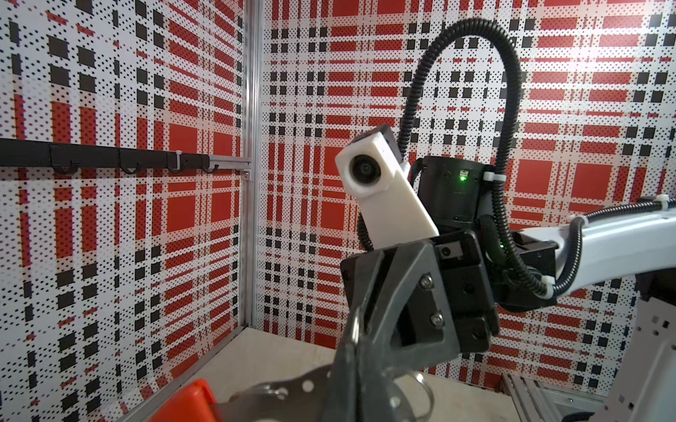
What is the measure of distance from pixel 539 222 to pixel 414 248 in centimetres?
60.2

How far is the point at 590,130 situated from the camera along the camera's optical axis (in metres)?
0.525

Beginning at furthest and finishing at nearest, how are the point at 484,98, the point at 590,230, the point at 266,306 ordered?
the point at 266,306, the point at 484,98, the point at 590,230

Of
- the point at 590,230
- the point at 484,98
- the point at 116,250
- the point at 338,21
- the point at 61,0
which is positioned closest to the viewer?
the point at 590,230

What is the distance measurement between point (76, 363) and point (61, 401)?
5.4 centimetres

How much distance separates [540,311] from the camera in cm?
60.0

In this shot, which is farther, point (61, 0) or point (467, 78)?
point (467, 78)

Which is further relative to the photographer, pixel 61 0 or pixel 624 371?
pixel 61 0

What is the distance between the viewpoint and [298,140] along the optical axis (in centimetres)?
73.0

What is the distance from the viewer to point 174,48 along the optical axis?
525 mm

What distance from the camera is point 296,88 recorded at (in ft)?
2.331

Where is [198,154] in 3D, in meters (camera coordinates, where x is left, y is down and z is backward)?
(0.293, -0.113, -0.572)

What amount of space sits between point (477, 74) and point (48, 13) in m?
0.729

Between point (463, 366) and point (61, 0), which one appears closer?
point (61, 0)

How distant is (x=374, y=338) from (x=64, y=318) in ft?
1.849

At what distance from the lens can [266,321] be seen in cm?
84.7

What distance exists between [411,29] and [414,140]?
0.793 ft

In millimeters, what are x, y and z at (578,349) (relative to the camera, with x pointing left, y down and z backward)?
(-573, 308, -588)

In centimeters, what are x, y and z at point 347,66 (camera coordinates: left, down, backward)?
(-2.7, -34.7, -66.1)

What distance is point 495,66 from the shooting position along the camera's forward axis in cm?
56.2

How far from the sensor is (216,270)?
73.1 centimetres

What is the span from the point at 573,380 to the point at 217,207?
3.182ft

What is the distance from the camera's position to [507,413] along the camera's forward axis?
538 mm
